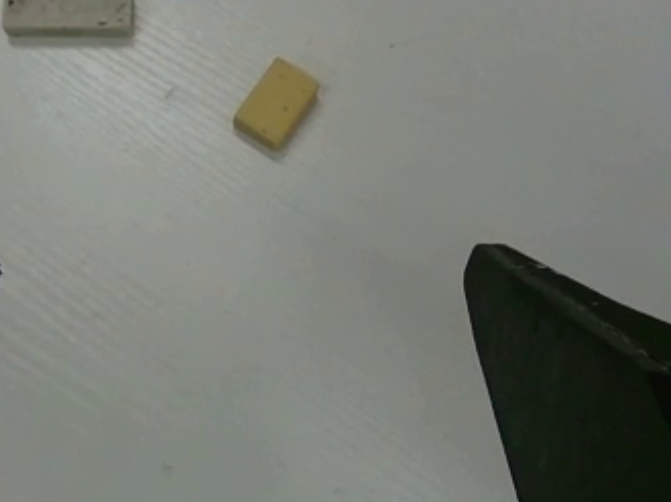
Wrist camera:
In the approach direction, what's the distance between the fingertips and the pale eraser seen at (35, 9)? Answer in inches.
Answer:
about 7.1 in
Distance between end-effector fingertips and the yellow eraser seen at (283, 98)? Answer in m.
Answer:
about 0.181 m
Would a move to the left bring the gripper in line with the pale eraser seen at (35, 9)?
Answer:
yes
